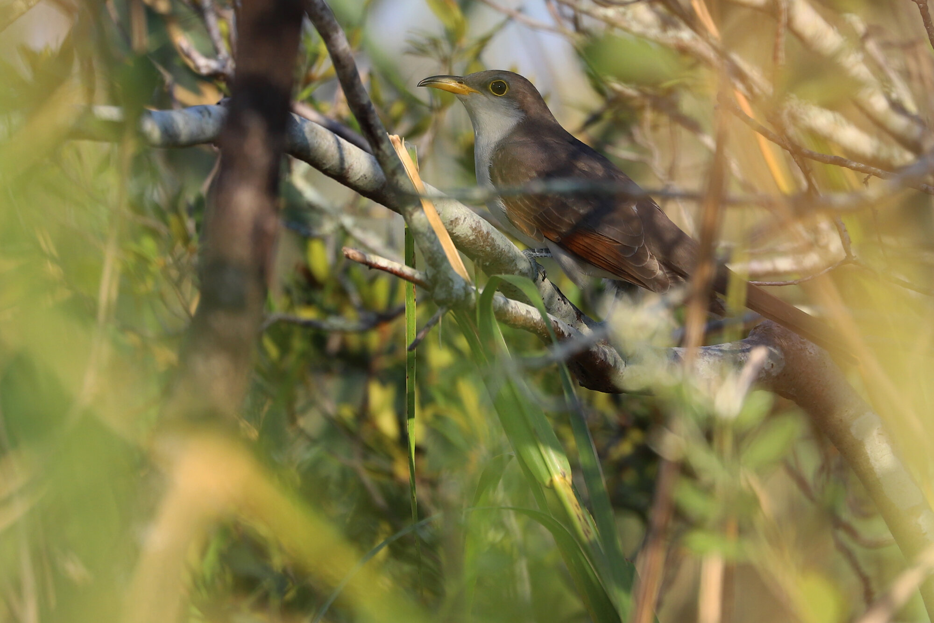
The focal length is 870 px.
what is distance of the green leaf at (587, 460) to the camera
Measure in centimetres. It's about 45.2 cm away.
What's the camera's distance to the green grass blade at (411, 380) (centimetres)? About 48.9 cm from the camera.
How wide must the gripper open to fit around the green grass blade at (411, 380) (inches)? 0.2 in
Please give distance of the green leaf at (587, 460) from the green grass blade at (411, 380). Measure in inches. Best guess: 4.3 in.
